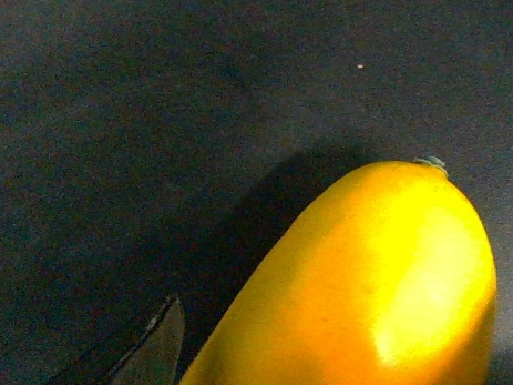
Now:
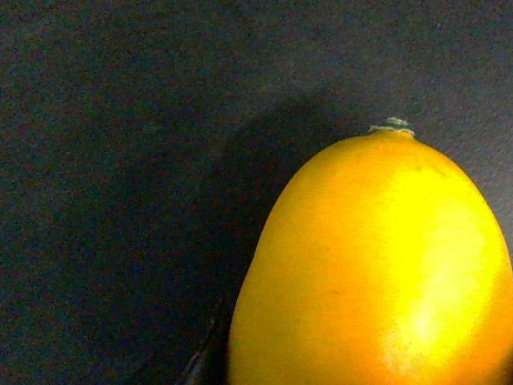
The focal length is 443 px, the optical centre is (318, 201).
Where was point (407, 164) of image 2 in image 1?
moved
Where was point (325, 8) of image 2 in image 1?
[319, 83]
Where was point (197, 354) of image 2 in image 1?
on the gripper
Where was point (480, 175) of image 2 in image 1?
hidden
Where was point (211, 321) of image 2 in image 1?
on the gripper
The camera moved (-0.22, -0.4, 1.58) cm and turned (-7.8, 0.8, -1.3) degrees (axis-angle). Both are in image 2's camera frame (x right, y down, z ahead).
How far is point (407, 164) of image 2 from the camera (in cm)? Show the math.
In image 1: it moved, so can't triangulate
Depth by eye ≈ 8.0 cm
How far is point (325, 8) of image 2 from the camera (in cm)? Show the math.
In image 1: (319, 83)
Lens distortion: small
Corrected for the turn = (319, 83) rotated by (7.8, -0.8, 1.3) degrees = (316, 16)
Disparity in x = 316 - 325 = -9 px, too small to triangulate
Depth by eye ≈ 12.5 cm
